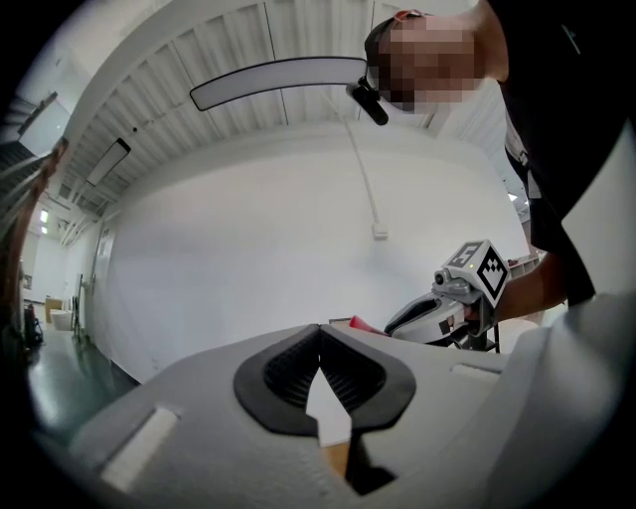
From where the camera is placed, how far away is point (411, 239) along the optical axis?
0.92 m

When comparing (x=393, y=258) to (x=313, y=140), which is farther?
(x=313, y=140)

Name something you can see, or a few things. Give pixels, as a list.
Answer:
- drawer [337, 460]

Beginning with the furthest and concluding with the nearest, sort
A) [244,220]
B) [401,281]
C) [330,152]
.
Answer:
[330,152], [244,220], [401,281]

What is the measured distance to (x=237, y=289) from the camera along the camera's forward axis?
0.87 metres

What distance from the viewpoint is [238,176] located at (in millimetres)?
1134

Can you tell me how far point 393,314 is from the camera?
0.78 metres

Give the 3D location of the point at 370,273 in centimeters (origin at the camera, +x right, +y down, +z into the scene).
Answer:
(30.9, 12.9, 86.4)

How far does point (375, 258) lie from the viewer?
0.89 m

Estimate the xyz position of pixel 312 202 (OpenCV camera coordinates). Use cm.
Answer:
(-4.2, -35.2, 101.8)

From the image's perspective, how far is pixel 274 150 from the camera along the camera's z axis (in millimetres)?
1204

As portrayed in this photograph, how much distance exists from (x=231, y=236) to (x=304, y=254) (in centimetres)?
55.5

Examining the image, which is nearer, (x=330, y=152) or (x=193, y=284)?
(x=193, y=284)

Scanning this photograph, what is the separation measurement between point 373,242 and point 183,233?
4.918 ft

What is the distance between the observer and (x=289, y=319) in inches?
31.76

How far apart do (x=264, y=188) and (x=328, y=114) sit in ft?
3.70

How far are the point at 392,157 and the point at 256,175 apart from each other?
3.914 ft

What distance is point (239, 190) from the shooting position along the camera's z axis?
1.09 meters
